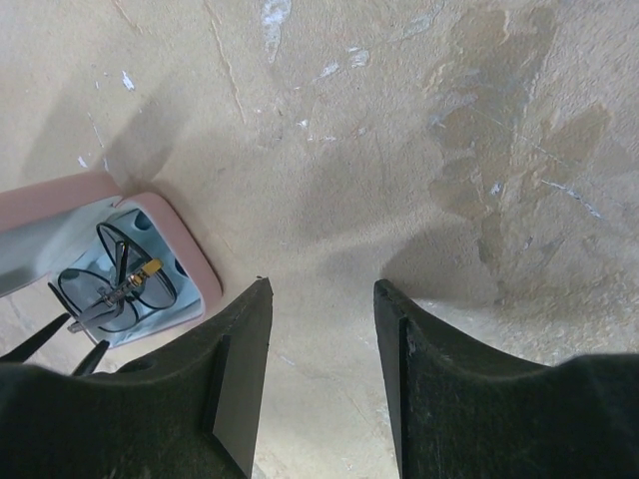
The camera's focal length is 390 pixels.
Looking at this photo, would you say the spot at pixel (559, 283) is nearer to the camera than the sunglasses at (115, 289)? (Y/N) Y
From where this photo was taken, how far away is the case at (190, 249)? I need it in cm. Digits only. 19.1
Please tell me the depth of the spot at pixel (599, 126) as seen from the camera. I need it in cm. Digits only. 9.6
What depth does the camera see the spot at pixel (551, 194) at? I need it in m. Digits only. 0.108
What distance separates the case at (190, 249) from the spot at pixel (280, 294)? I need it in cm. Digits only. 5.0
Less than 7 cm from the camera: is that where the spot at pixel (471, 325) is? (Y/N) N
